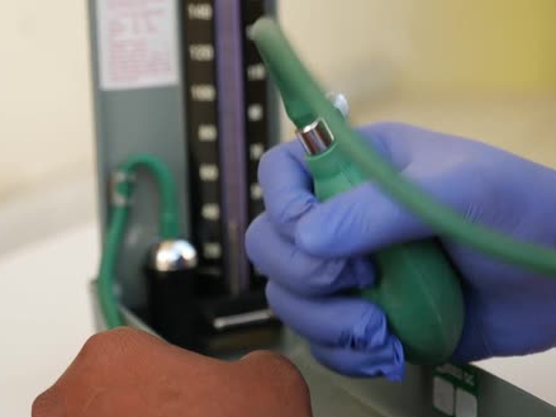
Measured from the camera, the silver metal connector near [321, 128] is six hundred twelve millimetres away.
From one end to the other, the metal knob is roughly twenty-six millimetres.
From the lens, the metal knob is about eight hundred one millimetres away.
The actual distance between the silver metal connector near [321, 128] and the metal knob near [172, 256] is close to two hundred eleven millimetres.
